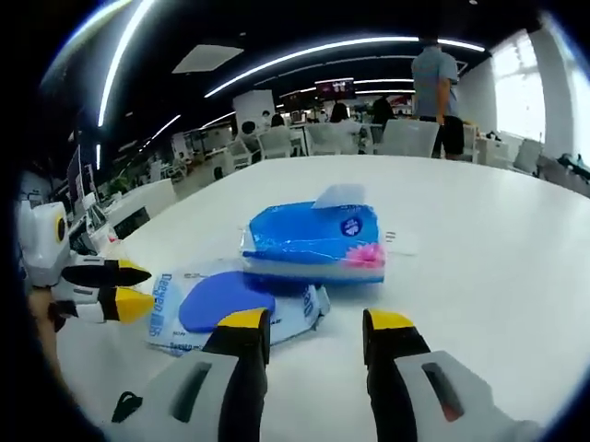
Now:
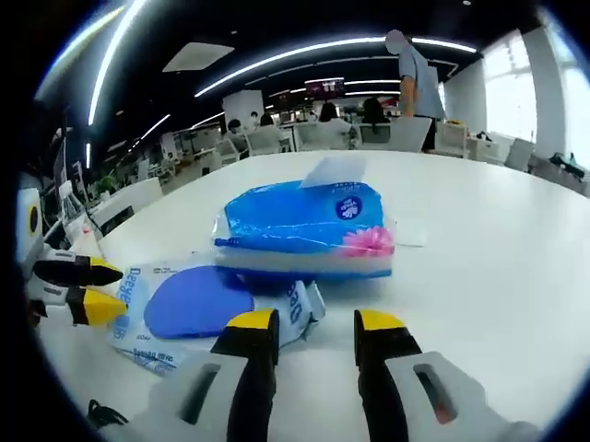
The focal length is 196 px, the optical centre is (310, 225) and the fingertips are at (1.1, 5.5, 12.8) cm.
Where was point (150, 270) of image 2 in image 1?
[181, 275]
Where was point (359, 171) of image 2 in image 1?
[360, 196]
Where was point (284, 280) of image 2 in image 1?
[299, 284]
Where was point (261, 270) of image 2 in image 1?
[281, 276]
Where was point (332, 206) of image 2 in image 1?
[338, 225]
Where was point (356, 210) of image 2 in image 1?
[357, 228]
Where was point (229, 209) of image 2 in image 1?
[252, 225]
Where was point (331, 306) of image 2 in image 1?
[336, 305]
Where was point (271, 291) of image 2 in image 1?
[288, 292]
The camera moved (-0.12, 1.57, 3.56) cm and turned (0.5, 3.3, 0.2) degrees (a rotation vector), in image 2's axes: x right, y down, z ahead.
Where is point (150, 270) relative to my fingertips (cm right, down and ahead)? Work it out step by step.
Match in image 1: (181, 275)
Lens distortion: too large to triangulate
Estimated depth ≈ 16.2 cm
Right of the camera ≈ -18.0 cm
Down from the camera ≈ 5.1 cm
Offset = (right, down, depth) − fingertips = (-18.0, 5.1, 16.2) − (1.1, 5.5, 12.8) = (-19.1, -0.4, 3.4) cm
If I closed now, would that point be between the fingertips? no
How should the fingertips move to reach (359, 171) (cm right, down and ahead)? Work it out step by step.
Match in image 1: (360, 196)
Lens distortion: small
With the camera's turn undone = (360, 196) rotated by (-0.5, -3.3, -0.2) degrees = (348, 198)
Disparity in y = 198 − 171 = 27 px
Pixels from centre = 198 − 225 = -27 px
Depth = (focal length × move down − pixels from centre × move ahead) ÷ disparity = (196 × 1.57 − (-27) × 3.56) ÷ 27 = (307.72 − (-96.12)) ÷ 27 = 403.84 ÷ 27 = 15.0 cm
Right of the camera ≈ 4.0 cm
Down from the camera ≈ -4.3 cm
Offset = (right, down, depth) − fingertips = (4.0, -4.3, 15.0) − (1.1, 5.5, 12.8) = (2.9, -9.8, 2.2) cm
If I closed now, would that point be between the fingertips? no
